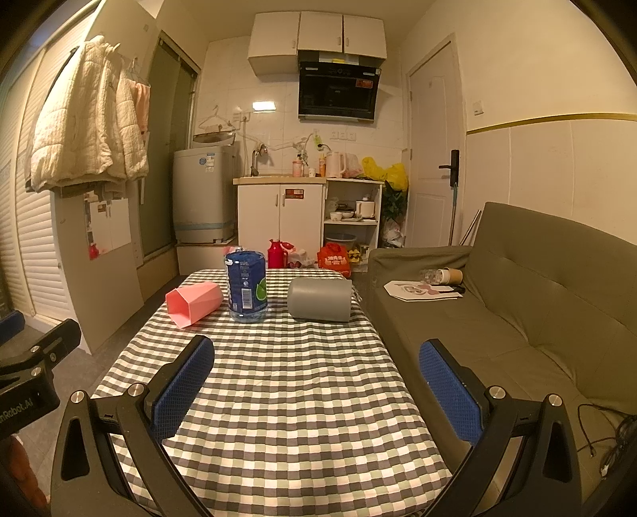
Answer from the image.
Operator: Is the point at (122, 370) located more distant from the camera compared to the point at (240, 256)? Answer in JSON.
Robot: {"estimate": false}
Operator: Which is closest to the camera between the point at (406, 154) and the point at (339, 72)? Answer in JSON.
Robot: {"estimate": "point at (339, 72)"}
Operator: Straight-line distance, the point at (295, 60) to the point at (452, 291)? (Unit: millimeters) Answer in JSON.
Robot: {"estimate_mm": 2190}
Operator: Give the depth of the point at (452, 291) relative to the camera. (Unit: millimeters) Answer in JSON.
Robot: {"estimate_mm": 1004}
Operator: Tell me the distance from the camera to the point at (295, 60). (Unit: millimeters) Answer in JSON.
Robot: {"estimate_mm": 1592}
